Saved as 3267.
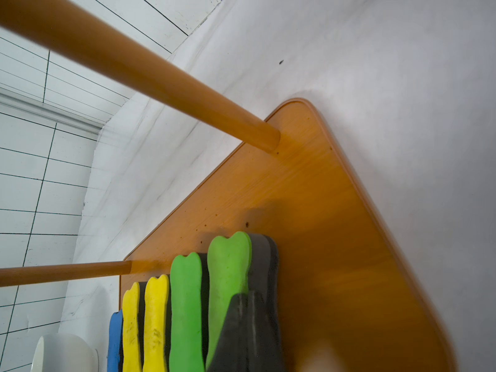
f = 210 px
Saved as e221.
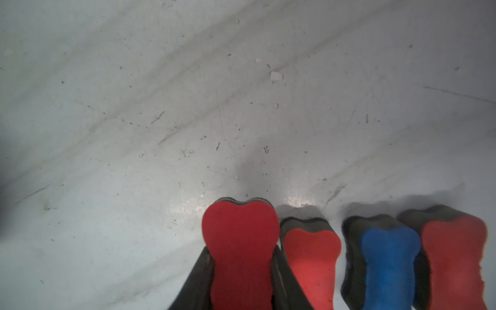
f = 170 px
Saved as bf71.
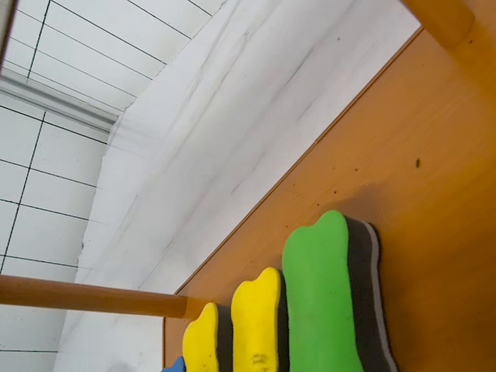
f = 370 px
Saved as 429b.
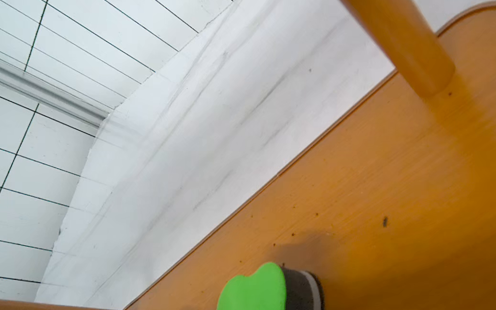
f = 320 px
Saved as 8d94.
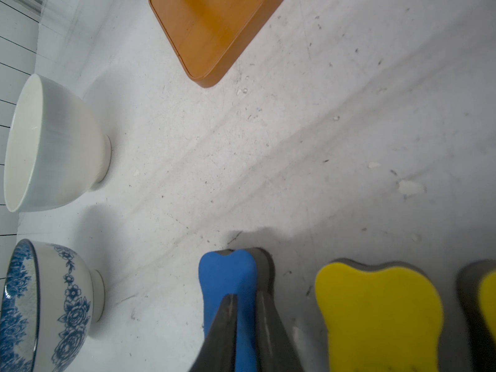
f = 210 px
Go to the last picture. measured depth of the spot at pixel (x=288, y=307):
0.107 m.
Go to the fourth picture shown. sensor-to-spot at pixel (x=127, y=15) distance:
0.467 m.
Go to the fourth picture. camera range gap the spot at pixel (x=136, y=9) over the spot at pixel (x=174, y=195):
0.166 m.
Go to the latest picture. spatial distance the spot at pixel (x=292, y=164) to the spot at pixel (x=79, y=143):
0.188 m.
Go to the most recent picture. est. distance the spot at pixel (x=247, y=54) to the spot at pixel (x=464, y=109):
0.115 m.
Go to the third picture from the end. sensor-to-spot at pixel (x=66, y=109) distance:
0.765 m.
